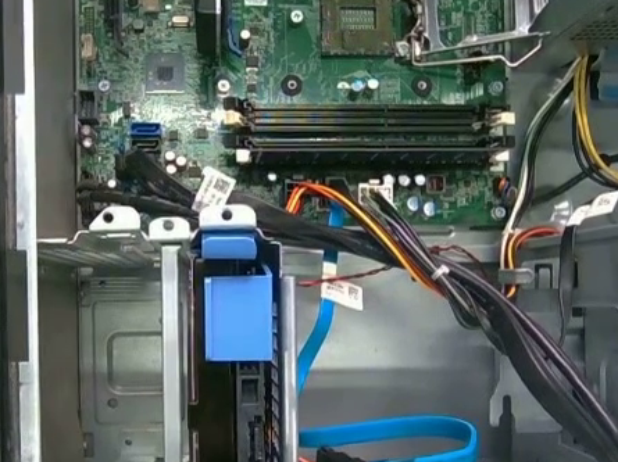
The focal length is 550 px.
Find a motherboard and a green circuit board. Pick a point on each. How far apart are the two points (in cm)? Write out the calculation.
Motherboard: pixel (261, 70), depth ~ 31.3 cm
Green circuit board: pixel (143, 72), depth ~ 31.0 cm
Offset in the image plane ~ 6.7 cm
Depth offset = 31.3 - 31.0 = 0.3 cm
Total distance = sqrt(offset in the image plane**2 + depth offset**2) = sqrt(6.7**2 + 0.3**2) = 6.7 cm
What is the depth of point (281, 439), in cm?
18.0
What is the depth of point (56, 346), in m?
0.263
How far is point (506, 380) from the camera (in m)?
0.276
